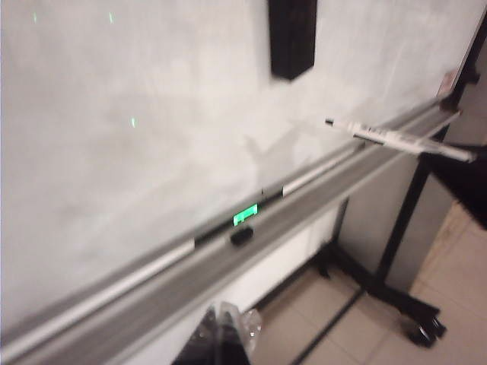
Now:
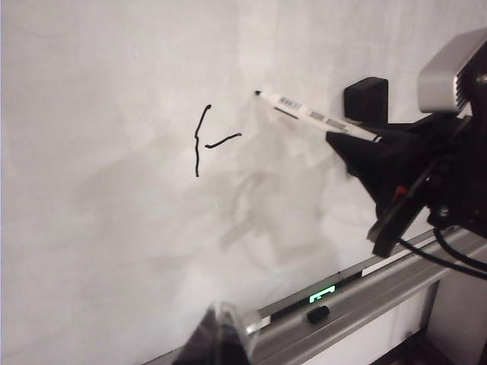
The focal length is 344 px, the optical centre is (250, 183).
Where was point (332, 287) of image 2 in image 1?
[255, 207]
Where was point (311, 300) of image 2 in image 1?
[235, 223]
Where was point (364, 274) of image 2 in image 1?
[285, 192]
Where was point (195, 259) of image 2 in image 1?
[89, 187]
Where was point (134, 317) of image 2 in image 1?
[13, 263]
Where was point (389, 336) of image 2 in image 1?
[306, 246]
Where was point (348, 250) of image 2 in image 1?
[270, 168]
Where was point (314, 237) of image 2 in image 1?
[235, 155]
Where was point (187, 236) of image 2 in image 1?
[72, 159]
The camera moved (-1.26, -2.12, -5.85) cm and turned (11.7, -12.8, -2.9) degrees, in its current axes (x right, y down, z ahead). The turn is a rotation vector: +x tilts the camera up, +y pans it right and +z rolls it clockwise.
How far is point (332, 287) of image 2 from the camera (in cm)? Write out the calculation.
Same point in image 1: (255, 207)
Lens distortion: small
With the camera's turn undone = (255, 207) rotated by (-11.7, 12.8, 2.9) degrees = (332, 284)
Parallax in y = 284 - 287 = -3 px, too small to triangulate
Estimated depth ≈ 55.7 cm
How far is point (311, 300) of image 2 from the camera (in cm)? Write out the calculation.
Same point in image 1: (235, 223)
Lens distortion: small
With the camera's turn undone = (235, 223) rotated by (-11.7, 12.8, 2.9) degrees = (310, 300)
Parallax in x = 310 - 311 = -1 px, too small to triangulate
Estimated depth ≈ 53.6 cm
